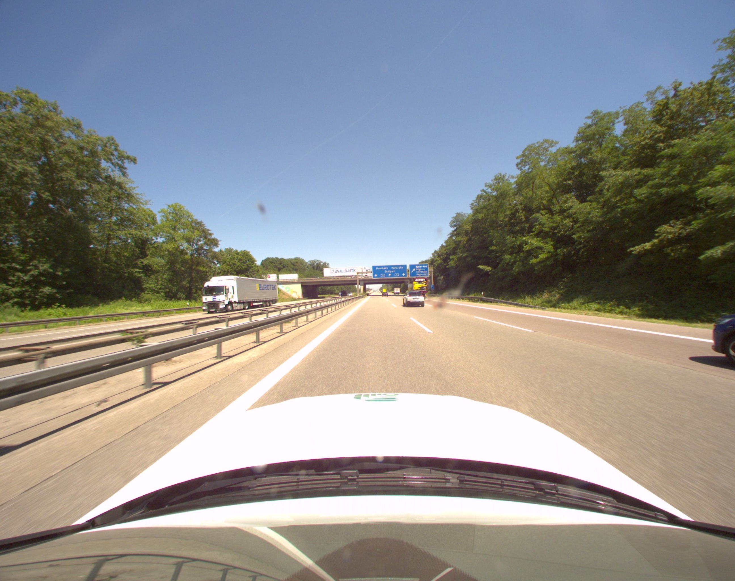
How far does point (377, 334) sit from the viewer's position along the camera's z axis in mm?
9798

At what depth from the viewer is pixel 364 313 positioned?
1909cm

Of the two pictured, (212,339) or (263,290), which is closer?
(212,339)

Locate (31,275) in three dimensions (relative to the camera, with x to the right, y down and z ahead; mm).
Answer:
(-35215, -1358, 28417)

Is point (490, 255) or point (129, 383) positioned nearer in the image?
point (129, 383)

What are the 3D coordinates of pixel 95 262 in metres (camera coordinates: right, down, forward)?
(-40.67, -3.77, 40.30)

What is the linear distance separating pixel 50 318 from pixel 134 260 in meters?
32.9

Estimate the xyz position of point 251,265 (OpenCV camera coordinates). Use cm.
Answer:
(-3529, -664, 7976)

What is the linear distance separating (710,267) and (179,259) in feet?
202

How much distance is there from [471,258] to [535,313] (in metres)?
33.6

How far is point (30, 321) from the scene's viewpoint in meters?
21.0

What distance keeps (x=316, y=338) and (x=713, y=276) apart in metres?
18.9

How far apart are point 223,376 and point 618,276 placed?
1081 inches

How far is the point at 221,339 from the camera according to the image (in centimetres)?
600

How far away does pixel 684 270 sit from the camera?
16125 mm

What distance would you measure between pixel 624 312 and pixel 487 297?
52.2 ft

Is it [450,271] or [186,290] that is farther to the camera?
[450,271]

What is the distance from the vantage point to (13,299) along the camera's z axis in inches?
1110

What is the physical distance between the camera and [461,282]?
57366mm

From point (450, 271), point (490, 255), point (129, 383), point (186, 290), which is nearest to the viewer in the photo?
point (129, 383)

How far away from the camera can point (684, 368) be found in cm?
514

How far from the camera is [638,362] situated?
557 cm

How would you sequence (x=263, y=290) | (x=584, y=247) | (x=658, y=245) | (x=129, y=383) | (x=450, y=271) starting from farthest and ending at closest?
1. (x=450, y=271)
2. (x=263, y=290)
3. (x=584, y=247)
4. (x=658, y=245)
5. (x=129, y=383)
